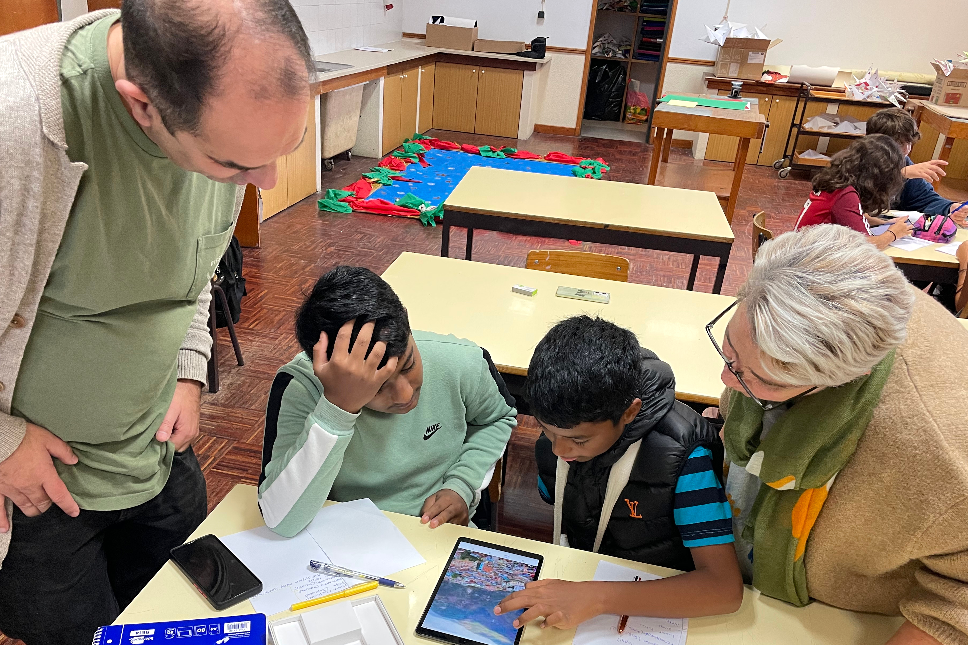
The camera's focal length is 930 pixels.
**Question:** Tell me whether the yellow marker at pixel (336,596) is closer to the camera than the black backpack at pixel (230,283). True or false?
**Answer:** true

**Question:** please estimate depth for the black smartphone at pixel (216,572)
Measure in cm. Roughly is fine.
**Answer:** The black smartphone at pixel (216,572) sits about 132cm away.

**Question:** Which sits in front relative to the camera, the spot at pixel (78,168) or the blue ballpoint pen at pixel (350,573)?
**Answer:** That would be the spot at pixel (78,168).

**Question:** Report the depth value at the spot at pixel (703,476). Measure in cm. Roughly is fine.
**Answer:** Depth: 142cm.

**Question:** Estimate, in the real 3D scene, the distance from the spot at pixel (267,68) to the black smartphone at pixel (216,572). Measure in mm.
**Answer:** Roughly 724mm in a straight line.

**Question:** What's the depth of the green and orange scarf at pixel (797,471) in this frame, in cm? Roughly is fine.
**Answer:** The depth is 123cm.

